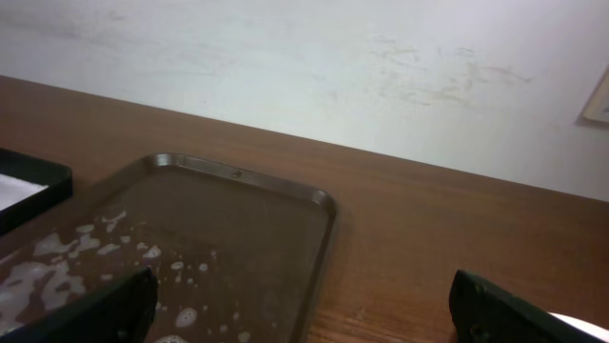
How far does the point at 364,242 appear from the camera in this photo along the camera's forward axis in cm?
37.8

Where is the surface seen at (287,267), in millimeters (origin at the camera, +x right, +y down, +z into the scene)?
(-14, 101, 323)

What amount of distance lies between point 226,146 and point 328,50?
0.255m

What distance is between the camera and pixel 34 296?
25.7 centimetres

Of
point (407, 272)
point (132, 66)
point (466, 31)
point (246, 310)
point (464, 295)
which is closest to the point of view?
point (464, 295)

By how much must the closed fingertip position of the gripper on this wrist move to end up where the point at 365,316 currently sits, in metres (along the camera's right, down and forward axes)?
(0.059, 0.100, 0.189)

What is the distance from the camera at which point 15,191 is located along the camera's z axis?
368 mm

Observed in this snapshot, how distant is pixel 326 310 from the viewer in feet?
0.936

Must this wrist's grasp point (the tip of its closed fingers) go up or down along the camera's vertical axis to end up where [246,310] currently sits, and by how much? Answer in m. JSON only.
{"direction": "down", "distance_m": 0.089}

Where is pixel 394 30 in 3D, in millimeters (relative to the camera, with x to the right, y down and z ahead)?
(160, -240, 530)

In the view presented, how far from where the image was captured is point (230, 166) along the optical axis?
465 millimetres

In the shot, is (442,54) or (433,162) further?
(433,162)

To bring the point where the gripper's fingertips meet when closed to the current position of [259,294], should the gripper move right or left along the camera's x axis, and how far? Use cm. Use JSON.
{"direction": "left", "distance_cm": 3.9}

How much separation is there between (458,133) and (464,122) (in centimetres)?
2.4

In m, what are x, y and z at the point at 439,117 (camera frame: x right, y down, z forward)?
(0.258, -0.099, 0.578)

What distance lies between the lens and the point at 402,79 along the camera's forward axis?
561 millimetres

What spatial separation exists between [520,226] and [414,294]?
0.261 meters

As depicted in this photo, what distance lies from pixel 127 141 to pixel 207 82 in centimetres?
20.1

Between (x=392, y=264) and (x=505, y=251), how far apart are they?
0.173 metres

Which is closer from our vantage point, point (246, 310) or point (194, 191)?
point (246, 310)

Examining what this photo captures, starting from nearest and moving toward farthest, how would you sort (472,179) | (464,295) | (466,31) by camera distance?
1. (464,295)
2. (466,31)
3. (472,179)

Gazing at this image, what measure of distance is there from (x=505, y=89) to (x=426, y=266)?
37.5 cm

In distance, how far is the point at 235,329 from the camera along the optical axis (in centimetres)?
25.4

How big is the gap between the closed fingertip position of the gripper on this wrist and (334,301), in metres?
0.222

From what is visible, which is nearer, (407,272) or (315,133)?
(407,272)

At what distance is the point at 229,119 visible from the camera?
26.16 inches

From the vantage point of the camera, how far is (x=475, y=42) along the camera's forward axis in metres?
0.513
